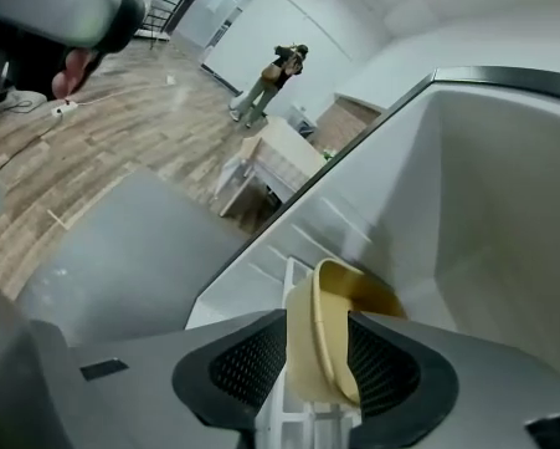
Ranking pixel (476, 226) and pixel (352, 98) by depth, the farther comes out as pixel (352, 98).
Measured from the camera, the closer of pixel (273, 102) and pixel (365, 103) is pixel (365, 103).
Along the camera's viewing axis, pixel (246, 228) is 1.7 meters out.
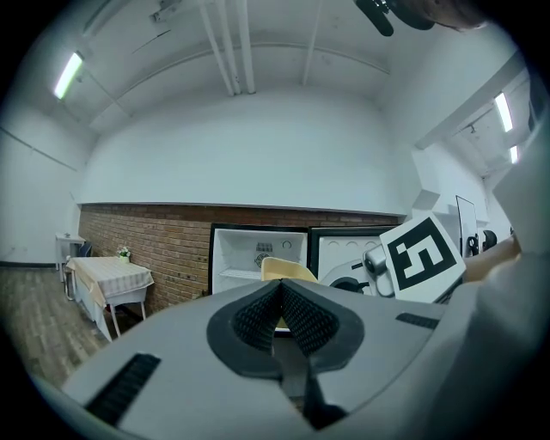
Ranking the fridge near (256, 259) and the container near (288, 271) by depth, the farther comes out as the fridge.
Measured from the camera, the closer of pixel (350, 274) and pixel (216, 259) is pixel (350, 274).
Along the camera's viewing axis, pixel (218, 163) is 1.0 meters out.
